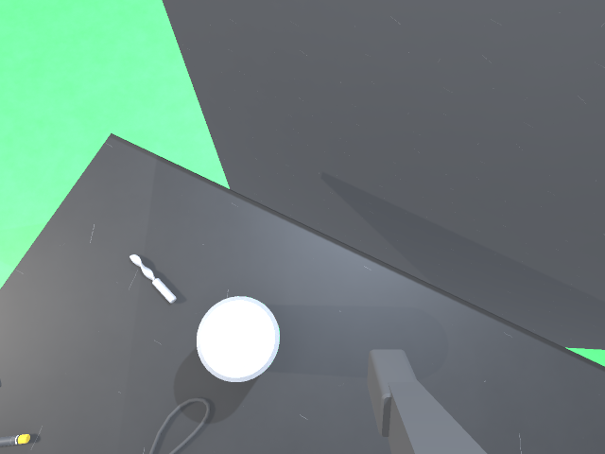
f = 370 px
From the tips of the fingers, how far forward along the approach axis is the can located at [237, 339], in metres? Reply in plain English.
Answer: Along the tool axis, the can located at [237, 339] sits beyond the tool tip by 0.211 metres.
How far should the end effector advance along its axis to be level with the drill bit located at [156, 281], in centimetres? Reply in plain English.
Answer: The remaining forward travel before the fingers are even with the drill bit located at [156, 281] is 32.5 centimetres.
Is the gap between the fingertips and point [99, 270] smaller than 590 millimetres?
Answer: Yes.
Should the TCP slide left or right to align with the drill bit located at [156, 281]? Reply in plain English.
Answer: With respect to the fingers, the drill bit located at [156, 281] is located on the left.
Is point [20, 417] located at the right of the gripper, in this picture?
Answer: No.
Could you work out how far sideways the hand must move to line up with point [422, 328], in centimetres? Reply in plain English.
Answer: Measured sideways from the fingers, the position of point [422, 328] is 17.4 centimetres right.
